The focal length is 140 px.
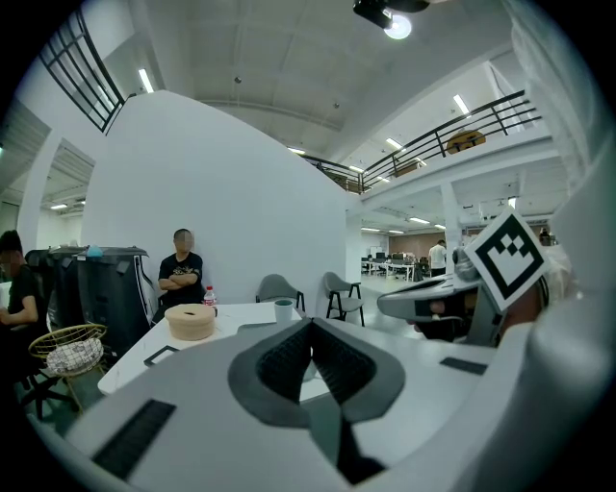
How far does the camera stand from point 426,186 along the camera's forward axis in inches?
95.78

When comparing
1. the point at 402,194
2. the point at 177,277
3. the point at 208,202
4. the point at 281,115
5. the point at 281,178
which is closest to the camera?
the point at 177,277

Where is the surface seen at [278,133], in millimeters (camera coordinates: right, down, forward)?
(-1267, -4837, 5224)

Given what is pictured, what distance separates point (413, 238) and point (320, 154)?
239.73 inches

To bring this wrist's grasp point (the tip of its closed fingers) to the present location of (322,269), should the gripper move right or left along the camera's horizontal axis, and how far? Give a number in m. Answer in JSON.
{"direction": "right", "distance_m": 0.191}

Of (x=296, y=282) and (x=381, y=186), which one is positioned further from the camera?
(x=381, y=186)

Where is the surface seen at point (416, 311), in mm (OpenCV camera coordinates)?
(113, 69, 124)

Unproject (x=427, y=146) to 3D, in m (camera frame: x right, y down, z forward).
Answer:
(3.474, -2.903, 3.010)

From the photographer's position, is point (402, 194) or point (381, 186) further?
point (381, 186)

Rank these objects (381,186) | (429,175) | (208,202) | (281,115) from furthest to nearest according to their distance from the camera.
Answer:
1. (281,115)
2. (381,186)
3. (429,175)
4. (208,202)

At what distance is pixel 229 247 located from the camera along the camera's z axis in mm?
1521

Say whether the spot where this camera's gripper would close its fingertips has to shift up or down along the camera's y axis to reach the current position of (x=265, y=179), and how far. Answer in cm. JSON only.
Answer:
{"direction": "up", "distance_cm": 89.4}

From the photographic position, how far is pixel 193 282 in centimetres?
113.3

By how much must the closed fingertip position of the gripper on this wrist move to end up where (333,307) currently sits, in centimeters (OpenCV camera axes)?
(29.3, 69.3, 153.7)

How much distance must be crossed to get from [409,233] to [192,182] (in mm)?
7779

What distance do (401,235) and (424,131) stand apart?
16.027 ft

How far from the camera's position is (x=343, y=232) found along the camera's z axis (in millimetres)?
2108

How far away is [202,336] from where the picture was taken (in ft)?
1.403

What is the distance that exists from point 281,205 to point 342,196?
0.960 meters

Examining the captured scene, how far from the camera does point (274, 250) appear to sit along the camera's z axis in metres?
1.723

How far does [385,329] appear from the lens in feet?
6.466

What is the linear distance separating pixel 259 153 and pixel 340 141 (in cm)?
520.5

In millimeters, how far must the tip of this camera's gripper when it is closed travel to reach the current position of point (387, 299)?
100

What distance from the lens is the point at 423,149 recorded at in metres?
3.150

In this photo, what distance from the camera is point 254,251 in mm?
1630

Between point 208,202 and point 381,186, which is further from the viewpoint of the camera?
point 381,186

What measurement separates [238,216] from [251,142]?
1045 millimetres
